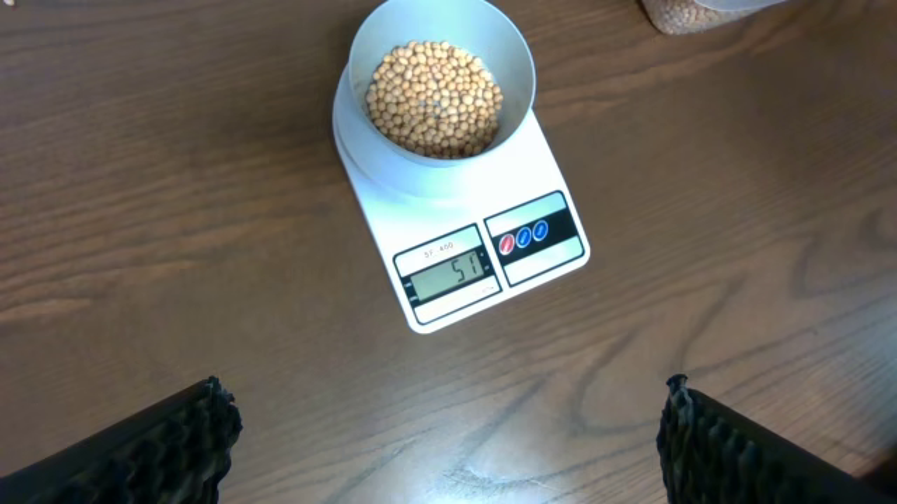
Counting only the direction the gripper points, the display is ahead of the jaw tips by nine inches.
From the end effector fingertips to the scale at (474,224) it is ten inches.
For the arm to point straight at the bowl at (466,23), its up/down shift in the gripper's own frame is three inches up.
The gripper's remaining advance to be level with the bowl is eleven inches.
